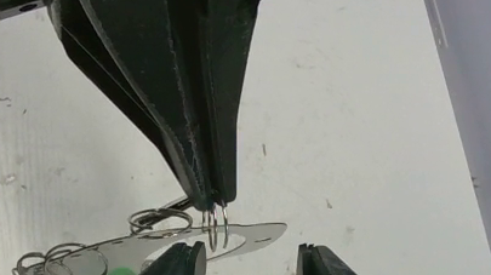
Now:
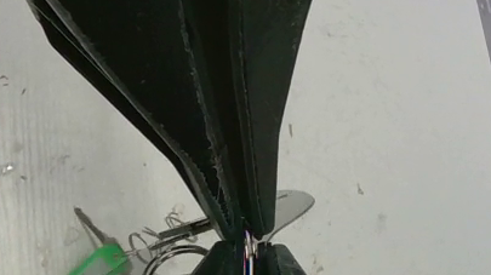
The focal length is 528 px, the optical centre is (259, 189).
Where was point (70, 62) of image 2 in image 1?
[85, 64]
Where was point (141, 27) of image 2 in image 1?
[144, 25]
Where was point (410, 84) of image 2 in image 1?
[373, 110]
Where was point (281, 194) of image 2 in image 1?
[256, 206]
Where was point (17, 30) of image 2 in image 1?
[19, 59]
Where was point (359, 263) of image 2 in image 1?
hidden
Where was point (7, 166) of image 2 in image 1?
[10, 176]
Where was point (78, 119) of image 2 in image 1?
[72, 136]
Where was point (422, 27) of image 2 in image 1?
[384, 60]
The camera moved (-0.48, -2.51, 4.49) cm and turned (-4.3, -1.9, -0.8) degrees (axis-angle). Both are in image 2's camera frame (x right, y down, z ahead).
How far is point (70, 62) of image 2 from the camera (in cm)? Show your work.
Same point in image 1: (85, 64)
Lens distortion: small
With the camera's turn undone = (85, 64) rotated by (4.3, 1.9, 0.8) degrees = (103, 21)
Disparity in y = 21 − 62 = -41 px
Pixels from centre = 21 − 189 = -168 px
Depth = (focal length × move down − pixels from centre × move ahead) / disparity = (528 × (-2.51) − (-168) × 4.49) / (-41) = (-1325.28 − (-754.32)) / (-41) = -570.96 / (-41) = 13.9 cm
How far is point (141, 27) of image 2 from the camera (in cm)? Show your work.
Same point in image 1: (144, 25)
Lens distortion: small
With the camera's turn undone = (144, 25) rotated by (4.3, 1.9, 0.8) degrees = (162, -20)
Disparity in y = -20 − 27 = -47 px
Pixels from centre = -20 − 189 = -209 px
Depth = (focal length × move down − pixels from centre × move ahead) / disparity = (528 × (-2.51) − (-209) × 4.49) / (-47) = (-1325.28 − (-938.41)) / (-47) = -386.87 / (-47) = 8.2 cm
